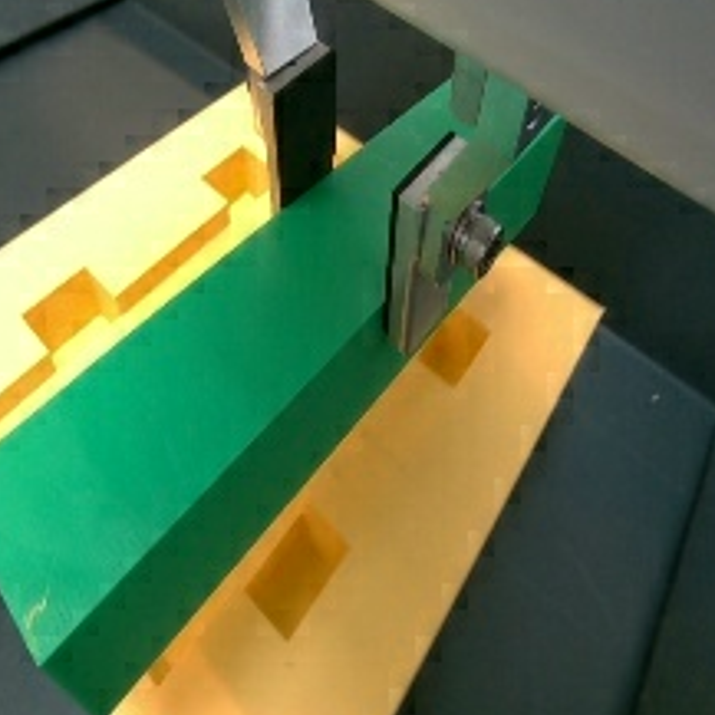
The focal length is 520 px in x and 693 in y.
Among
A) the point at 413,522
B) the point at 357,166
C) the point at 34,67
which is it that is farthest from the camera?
the point at 34,67

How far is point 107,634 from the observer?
0.300ft

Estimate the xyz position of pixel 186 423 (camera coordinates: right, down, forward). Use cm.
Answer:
(-3.6, 1.0, 10.5)

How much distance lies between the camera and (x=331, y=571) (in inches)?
7.30

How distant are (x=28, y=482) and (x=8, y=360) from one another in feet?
0.44

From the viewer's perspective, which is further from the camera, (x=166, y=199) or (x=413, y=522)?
(x=166, y=199)

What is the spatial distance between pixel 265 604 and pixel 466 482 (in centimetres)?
8.1

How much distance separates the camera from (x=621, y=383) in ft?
0.99

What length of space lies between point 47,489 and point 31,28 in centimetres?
44.6

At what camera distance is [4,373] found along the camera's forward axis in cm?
19.8

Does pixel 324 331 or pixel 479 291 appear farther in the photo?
pixel 479 291

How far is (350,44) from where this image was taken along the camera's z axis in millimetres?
368

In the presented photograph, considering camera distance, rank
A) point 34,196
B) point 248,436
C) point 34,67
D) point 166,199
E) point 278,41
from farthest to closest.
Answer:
1. point 34,67
2. point 34,196
3. point 166,199
4. point 278,41
5. point 248,436

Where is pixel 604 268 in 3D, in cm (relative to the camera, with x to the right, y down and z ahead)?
(14.4, -3.9, 30.8)

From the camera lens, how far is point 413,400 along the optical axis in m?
0.21

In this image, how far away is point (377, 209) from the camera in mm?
146

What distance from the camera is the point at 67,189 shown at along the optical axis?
1.104ft

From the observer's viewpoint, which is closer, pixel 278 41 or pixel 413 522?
pixel 278 41

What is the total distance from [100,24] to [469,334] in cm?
40.6

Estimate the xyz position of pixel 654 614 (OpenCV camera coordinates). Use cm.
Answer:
(13.4, 8.8, 23.8)

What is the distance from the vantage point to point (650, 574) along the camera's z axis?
246 millimetres

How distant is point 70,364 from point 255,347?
0.16m

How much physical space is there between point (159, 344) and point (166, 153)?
192mm
